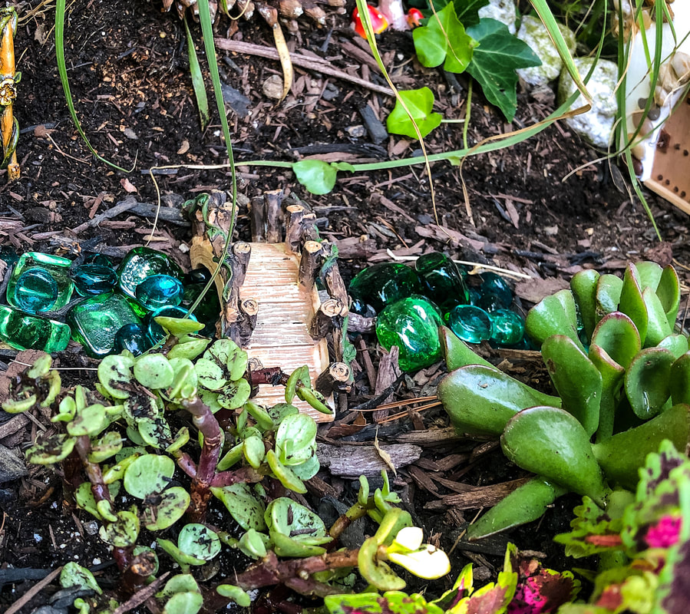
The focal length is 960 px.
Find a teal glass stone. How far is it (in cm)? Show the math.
Location: (100, 321)
Endpoints: (76, 341), (127, 298)
Apparent size = sqrt((127 - 76)^2 + (341 - 298)^2) = 67 px
Physical size: about 2.9 cm
Depth = focal length * physical size / apparent size = 960 * 2.9 / 67 = 41.6 cm
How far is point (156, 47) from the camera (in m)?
0.50
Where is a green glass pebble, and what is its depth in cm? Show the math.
Location: (411, 331)
Endpoints: (397, 301), (427, 366)
Apparent size = sqrt((427 - 397)^2 + (366 - 301)^2) = 72 px
Physical size: about 3.2 cm
Depth = focal length * physical size / apparent size = 960 * 3.2 / 72 = 42.7 cm
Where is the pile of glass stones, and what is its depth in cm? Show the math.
Location: (434, 307)
Endpoints: (350, 296), (523, 321)
Apparent size = sqrt((523 - 350)^2 + (321 - 296)^2) = 175 px
Physical size: about 8.2 cm
Depth = focal length * physical size / apparent size = 960 * 8.2 / 175 = 45.0 cm
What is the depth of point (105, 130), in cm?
49.3
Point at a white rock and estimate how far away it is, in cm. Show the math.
Location: (600, 100)
Endpoints: (589, 57), (597, 146)
Apparent size = sqrt((597 - 589)^2 + (146 - 57)^2) = 89 px
Physical size: about 5.4 cm
Depth = focal length * physical size / apparent size = 960 * 5.4 / 89 = 58.2 cm
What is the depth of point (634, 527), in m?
0.25
